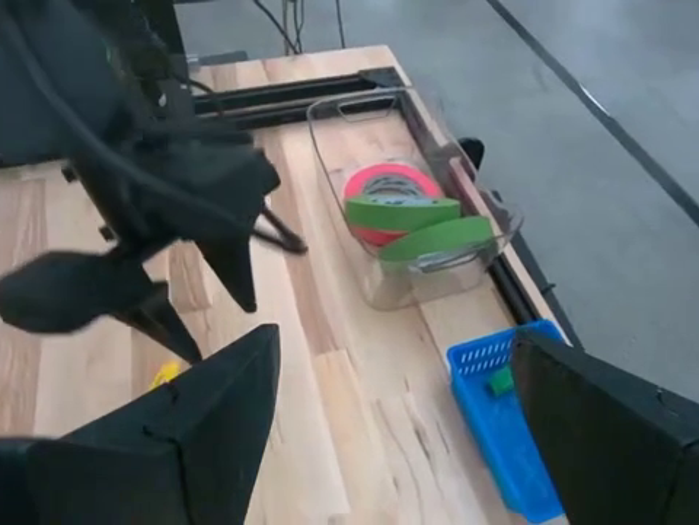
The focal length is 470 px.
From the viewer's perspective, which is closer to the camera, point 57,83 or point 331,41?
point 57,83

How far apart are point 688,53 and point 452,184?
272.1 cm

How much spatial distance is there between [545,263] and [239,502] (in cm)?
169.9

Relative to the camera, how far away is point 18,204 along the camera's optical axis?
59.5 cm

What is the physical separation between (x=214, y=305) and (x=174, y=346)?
21.9cm

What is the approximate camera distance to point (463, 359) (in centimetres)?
44.8

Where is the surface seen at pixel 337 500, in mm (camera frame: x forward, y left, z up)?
(406, 11, -206)

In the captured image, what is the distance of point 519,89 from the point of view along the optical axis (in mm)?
2261

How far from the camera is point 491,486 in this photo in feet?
1.36

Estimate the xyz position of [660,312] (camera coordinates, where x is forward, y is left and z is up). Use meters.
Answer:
(1.523, -1.016, -0.164)

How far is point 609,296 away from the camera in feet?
5.10

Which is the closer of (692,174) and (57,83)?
(57,83)

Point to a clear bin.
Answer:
[447,162]

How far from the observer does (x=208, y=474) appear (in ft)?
0.22

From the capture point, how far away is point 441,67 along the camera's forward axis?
2356 millimetres

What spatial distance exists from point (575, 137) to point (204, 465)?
2.30m

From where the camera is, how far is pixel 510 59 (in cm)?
241.9

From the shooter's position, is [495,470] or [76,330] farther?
[495,470]
